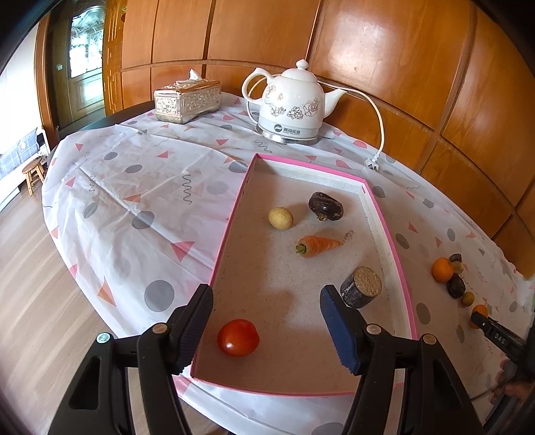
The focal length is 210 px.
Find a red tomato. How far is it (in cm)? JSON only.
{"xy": [238, 339], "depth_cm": 12.6}
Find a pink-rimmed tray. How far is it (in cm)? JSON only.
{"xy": [262, 283], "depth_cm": 18.5}
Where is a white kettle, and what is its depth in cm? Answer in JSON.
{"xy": [294, 104], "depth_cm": 35.2}
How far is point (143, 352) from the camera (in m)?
0.056
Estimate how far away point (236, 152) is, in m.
0.341
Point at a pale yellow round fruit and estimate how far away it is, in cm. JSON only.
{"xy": [281, 218], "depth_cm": 22.0}
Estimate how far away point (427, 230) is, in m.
0.310
